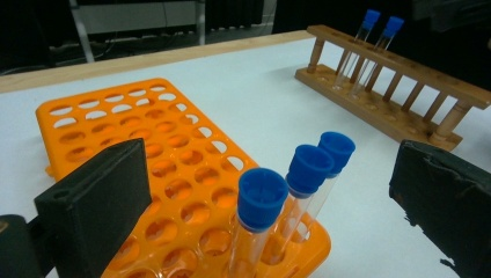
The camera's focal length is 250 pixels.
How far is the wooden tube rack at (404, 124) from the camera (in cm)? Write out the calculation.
Physical span ≈ 21.4 cm
Edge pixels: (310, 62), (458, 122)
Span in the image = √((458 − 310)² + (122 − 62)²) = 160 px
Distance = focal length × physical span / span in the image = 250 × 21.4 / 160 = 33.4 cm
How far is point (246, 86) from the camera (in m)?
0.391
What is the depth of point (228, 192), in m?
0.176
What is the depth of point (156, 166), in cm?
18.4
